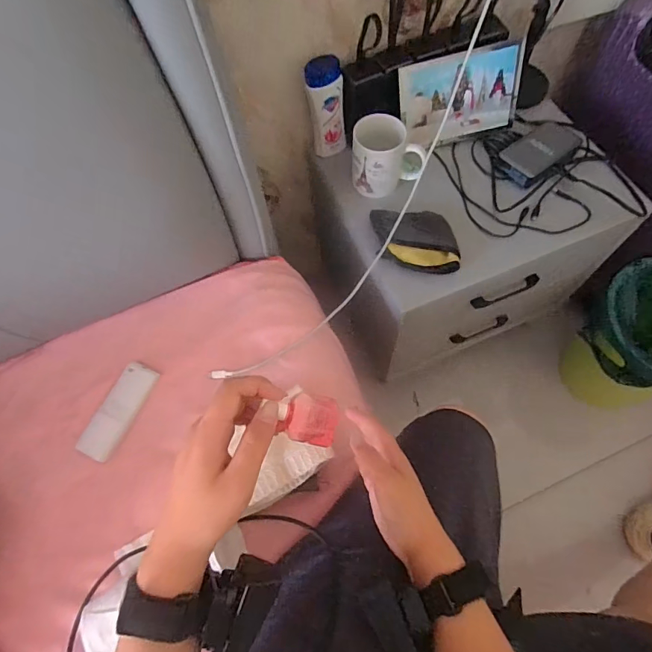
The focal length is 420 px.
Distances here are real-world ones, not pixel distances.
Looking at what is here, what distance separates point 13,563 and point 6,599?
36 millimetres

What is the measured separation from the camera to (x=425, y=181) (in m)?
0.696

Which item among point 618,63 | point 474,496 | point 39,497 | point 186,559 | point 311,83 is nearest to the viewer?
point 186,559

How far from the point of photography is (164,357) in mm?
585

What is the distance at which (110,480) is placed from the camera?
548 mm

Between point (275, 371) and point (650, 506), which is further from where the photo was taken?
point (650, 506)

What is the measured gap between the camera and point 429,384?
0.986 meters

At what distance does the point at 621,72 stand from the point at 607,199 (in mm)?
272

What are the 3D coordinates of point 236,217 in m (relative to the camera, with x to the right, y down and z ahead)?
(-0.116, -0.141, 0.547)

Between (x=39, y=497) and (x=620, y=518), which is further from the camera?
(x=620, y=518)

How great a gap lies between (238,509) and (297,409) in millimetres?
79

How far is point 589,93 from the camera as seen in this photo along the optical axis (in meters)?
0.773

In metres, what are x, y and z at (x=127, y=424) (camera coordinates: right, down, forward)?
(-0.264, 0.132, 0.559)

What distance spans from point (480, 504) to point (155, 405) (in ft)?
1.393

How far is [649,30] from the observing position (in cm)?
67.8

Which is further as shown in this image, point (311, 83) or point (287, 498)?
point (311, 83)

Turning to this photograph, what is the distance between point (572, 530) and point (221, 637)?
0.855 m

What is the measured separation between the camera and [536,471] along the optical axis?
0.926m

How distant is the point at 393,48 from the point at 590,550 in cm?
99.2

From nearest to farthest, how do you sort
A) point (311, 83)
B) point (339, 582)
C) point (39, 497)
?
point (339, 582) < point (39, 497) < point (311, 83)

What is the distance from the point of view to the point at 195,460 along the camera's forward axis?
286 millimetres

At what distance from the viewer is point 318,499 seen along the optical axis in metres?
0.502

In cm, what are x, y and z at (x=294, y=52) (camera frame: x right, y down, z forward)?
(-4.8, -41.5, 63.7)
